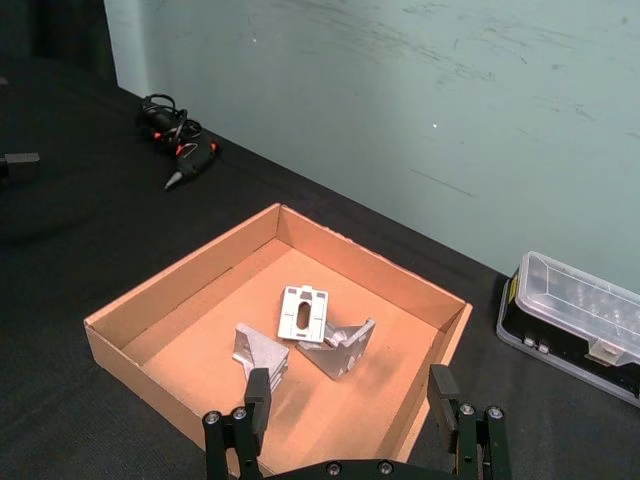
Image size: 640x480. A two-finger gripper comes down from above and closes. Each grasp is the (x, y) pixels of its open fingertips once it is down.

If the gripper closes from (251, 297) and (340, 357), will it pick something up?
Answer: No

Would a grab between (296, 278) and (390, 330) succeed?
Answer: No

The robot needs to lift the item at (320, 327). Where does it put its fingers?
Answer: [[267, 324], [372, 349]]

